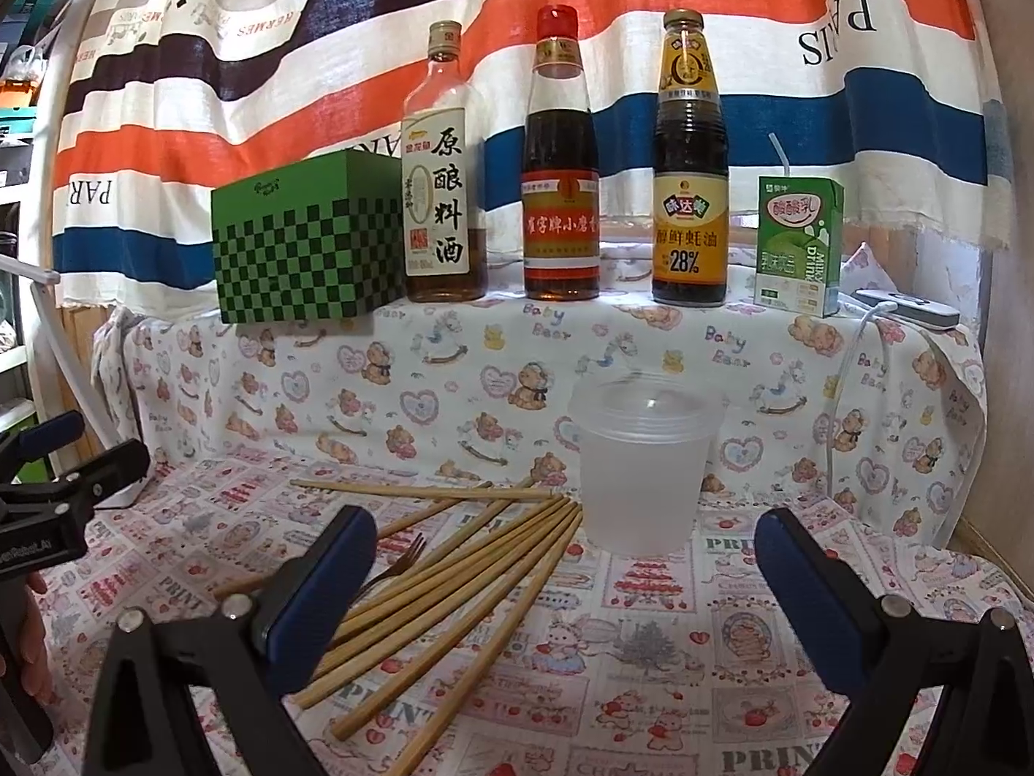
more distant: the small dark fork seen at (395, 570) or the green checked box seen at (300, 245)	The green checked box.
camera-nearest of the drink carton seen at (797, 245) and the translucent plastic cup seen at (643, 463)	The translucent plastic cup.
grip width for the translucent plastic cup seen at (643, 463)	0.078 metres.
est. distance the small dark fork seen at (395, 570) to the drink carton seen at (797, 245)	0.366 metres.
